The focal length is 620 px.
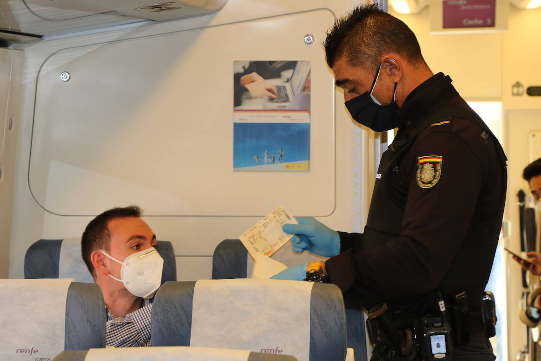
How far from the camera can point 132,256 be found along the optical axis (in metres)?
2.92

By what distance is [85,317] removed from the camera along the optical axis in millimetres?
1824

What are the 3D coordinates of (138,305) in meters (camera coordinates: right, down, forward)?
(-0.63, 0.60, 2.97)

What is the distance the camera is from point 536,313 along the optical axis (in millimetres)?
5469

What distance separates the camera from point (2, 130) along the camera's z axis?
362 centimetres

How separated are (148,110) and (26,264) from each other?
1.11m

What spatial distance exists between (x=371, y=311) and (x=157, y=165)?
1882 millimetres

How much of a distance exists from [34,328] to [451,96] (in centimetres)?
161

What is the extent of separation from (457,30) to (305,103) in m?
4.06

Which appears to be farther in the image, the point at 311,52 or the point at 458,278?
the point at 311,52

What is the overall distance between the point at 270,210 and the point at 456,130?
5.34ft

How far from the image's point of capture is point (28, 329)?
6.10ft

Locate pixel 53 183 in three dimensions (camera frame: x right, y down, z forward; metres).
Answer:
(-1.34, 0.02, 3.83)

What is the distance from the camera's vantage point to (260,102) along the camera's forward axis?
11.6ft

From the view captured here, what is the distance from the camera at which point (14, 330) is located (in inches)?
73.2

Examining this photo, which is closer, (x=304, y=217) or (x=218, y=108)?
(x=304, y=217)

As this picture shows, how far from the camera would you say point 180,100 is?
3.65 meters

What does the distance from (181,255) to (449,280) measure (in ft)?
6.12

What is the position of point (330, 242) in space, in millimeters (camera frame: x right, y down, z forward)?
(279, 286, 2897)

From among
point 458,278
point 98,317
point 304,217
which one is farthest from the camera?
point 304,217

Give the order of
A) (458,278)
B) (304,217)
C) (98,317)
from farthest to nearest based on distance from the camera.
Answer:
(304,217) → (458,278) → (98,317)

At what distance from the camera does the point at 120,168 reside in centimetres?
373
